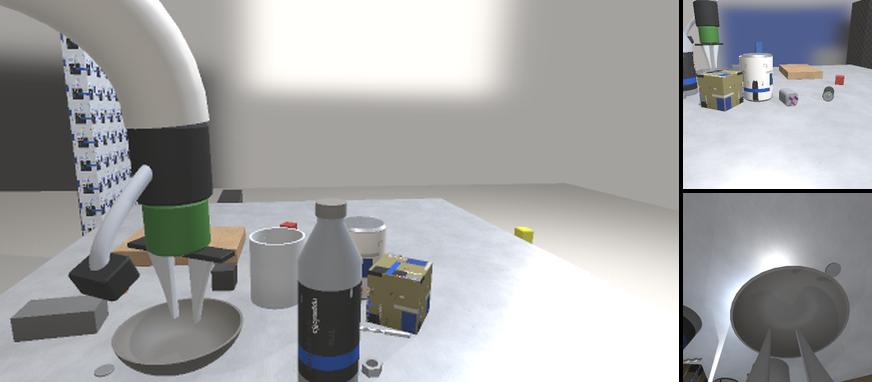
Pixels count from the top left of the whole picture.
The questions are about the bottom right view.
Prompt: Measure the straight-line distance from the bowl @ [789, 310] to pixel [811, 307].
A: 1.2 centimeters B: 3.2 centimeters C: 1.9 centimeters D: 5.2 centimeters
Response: B

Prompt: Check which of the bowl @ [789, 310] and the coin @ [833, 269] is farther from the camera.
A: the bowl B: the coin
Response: A

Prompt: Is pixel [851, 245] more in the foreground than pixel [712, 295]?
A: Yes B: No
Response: A

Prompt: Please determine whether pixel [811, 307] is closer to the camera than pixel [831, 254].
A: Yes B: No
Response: B

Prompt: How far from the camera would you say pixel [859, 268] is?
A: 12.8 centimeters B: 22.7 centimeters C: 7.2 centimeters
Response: A

